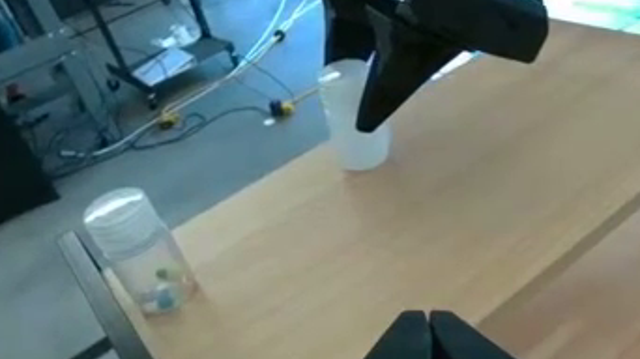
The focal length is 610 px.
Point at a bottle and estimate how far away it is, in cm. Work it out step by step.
Position in the image: (124, 225)
Opposite edges: (104, 194), (177, 305)
Apparent span = √((177 − 104)² + (305 − 194)²) = 133 px
True span ≈ 6.8 cm
Distance = focal length × true span ÷ apparent span = 610 × 6.8 ÷ 133 = 31.2 cm
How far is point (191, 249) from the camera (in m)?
0.361
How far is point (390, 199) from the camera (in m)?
0.355
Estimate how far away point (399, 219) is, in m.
0.338
